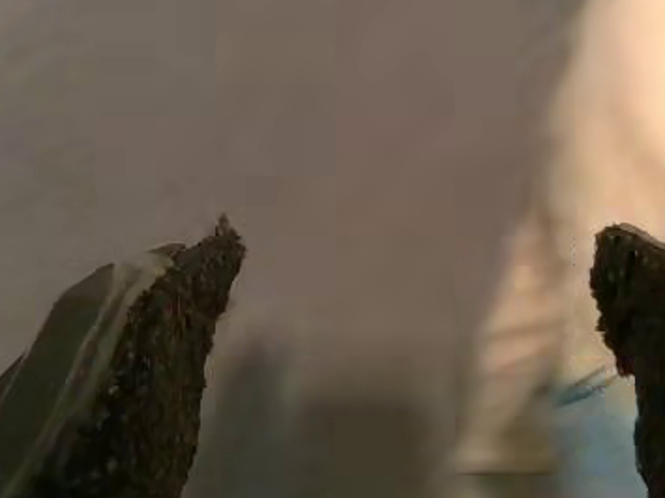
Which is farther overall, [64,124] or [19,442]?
[64,124]

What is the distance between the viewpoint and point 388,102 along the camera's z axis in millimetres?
209

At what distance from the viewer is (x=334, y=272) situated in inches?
7.90

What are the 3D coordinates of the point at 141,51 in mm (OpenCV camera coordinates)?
(-53, -55, 208)

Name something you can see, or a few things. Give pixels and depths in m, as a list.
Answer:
- grey pillow [300,2]: 0.212 m

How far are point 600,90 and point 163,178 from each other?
16.8 centimetres

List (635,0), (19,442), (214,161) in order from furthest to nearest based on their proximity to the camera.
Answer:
(635,0) > (214,161) > (19,442)

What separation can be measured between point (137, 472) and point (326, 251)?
0.126 metres

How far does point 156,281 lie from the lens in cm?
8.5

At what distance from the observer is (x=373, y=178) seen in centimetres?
20.5

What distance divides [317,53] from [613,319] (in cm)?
12.7

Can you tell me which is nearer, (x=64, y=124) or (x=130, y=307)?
(x=130, y=307)

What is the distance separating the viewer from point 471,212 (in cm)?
22.8

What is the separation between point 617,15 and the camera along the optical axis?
28.6cm

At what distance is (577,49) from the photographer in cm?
28.1

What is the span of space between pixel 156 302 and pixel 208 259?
0.021 metres

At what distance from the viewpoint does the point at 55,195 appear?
7.72 inches

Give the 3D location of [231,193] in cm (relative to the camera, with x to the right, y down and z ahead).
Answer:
(-2.6, -1.4, 19.5)
